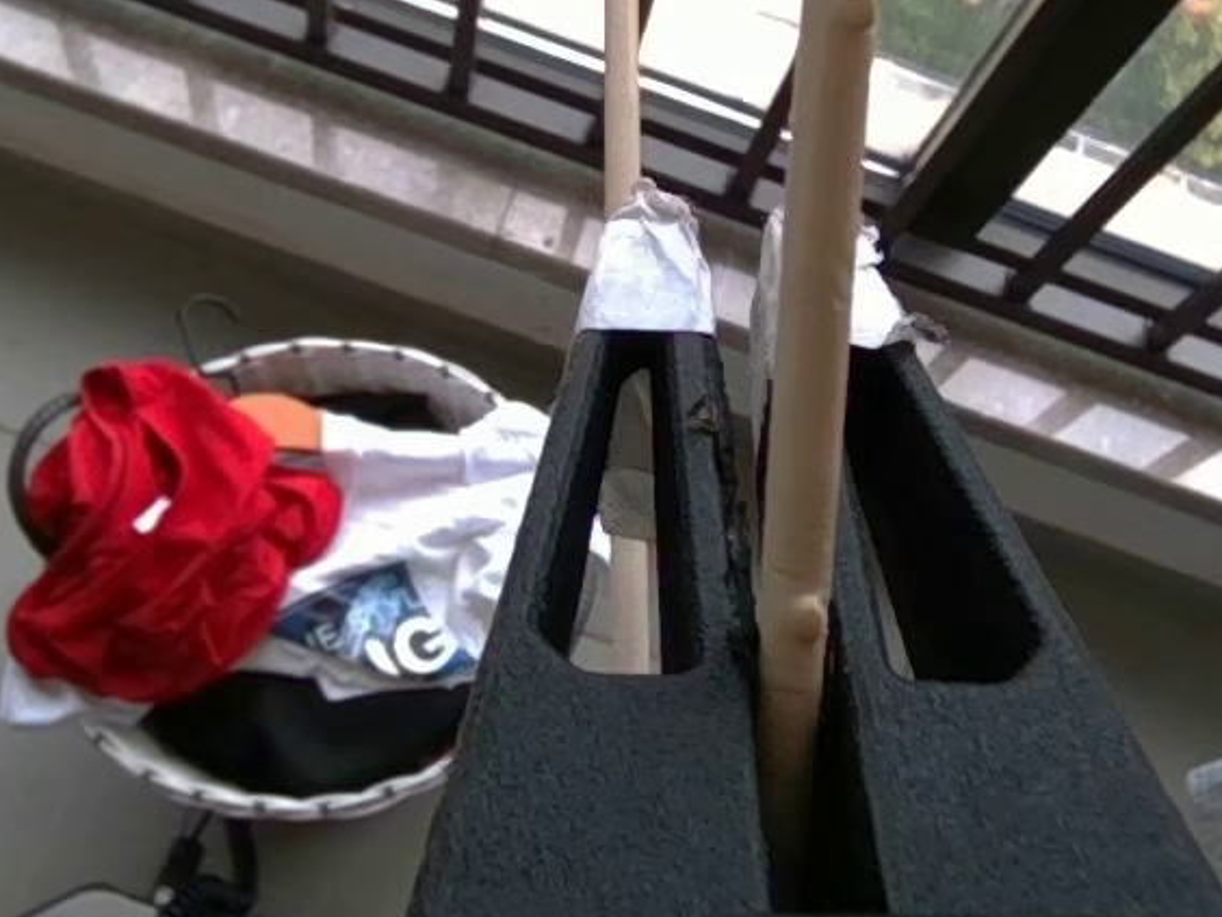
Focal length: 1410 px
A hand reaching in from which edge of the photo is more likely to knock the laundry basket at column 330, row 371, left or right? Left.
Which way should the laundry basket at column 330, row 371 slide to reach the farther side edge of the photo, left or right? Right.
